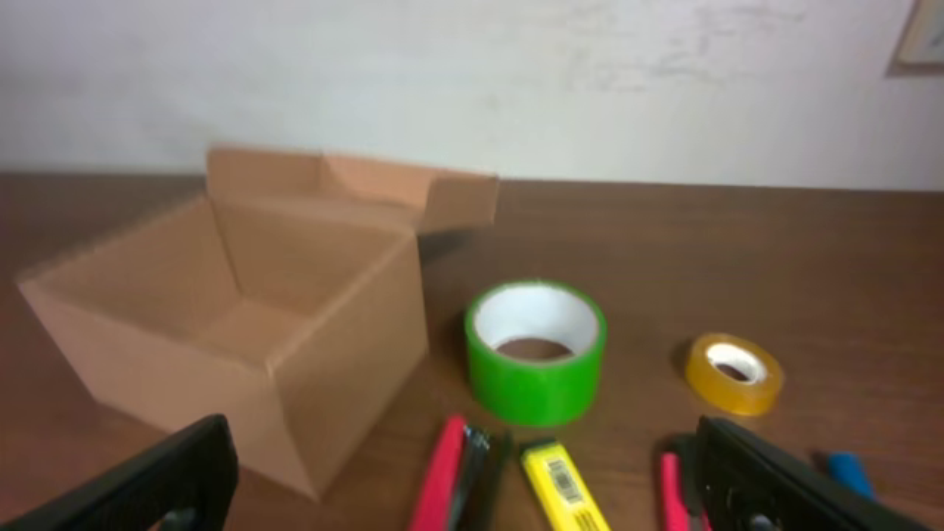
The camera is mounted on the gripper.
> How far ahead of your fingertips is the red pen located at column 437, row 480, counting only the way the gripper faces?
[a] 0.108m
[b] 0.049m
a
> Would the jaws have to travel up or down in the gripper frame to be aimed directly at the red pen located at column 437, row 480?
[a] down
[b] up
a
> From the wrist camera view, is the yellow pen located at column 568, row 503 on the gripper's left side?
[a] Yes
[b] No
b
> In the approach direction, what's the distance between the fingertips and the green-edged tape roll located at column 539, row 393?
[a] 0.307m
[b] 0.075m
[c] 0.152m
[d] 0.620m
c
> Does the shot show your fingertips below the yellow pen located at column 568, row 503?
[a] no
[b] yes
a
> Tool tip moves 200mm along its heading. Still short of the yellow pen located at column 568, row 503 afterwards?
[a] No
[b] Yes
a
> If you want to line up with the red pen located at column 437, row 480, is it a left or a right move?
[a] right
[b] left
b
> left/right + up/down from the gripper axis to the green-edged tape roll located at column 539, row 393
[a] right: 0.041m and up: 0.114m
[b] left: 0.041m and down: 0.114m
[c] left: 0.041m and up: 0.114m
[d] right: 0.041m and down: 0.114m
d
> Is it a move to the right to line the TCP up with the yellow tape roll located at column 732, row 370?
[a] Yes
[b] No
a
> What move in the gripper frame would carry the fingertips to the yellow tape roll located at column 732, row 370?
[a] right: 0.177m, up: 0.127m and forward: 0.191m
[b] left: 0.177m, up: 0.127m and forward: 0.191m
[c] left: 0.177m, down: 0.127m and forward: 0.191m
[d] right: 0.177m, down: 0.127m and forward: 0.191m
d
